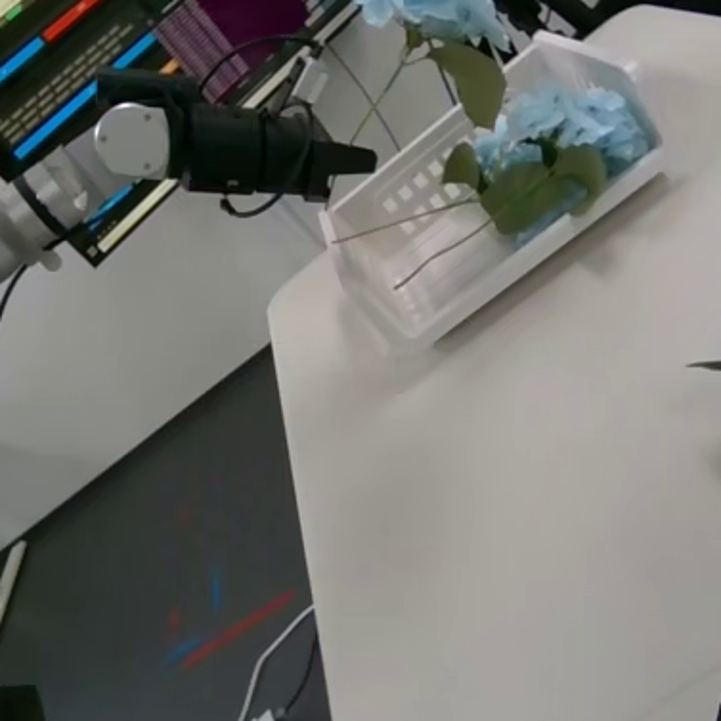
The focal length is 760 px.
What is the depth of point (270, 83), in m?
2.113
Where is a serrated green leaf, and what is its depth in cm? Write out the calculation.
Location: (479, 85)
Endpoints: (457, 92), (500, 66)
Size in pixels = sqrt((500 - 457)^2 + (92 - 66)^2) = 50 px
Physical size: about 4.6 cm
Depth = focal length * physical size / size in pixels = 760 * 4.6 / 50 = 69.9 cm
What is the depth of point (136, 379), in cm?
282.3
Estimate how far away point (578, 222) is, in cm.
75.9
